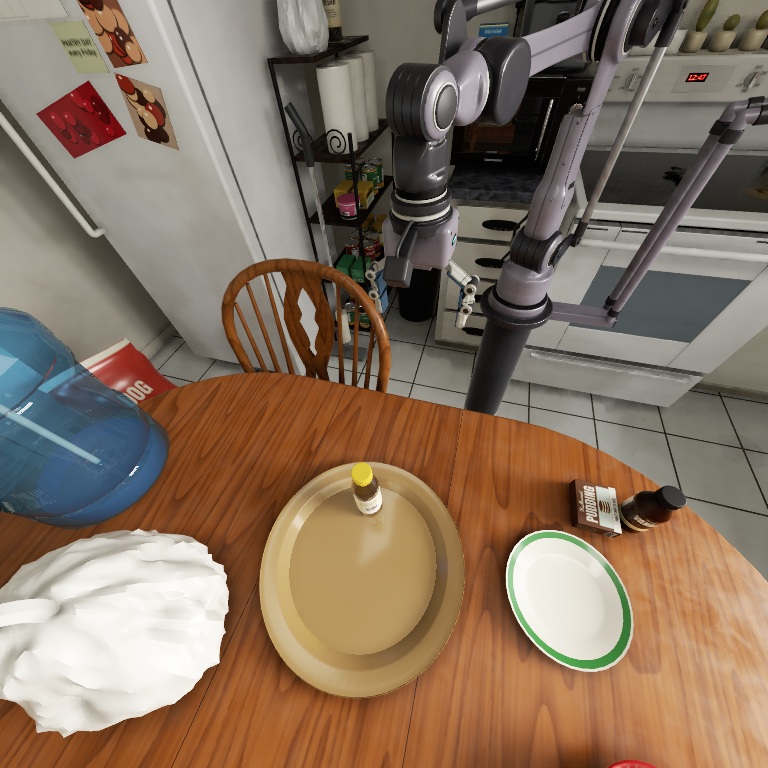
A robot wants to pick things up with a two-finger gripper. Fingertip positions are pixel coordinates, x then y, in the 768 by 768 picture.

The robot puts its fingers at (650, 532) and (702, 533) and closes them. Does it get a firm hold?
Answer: No

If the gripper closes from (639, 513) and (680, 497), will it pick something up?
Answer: Yes

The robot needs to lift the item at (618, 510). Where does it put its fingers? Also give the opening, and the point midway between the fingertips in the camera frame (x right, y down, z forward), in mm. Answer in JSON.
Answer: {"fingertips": [[659, 480], [671, 528]], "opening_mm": 79, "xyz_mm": [454, 194, 506]}

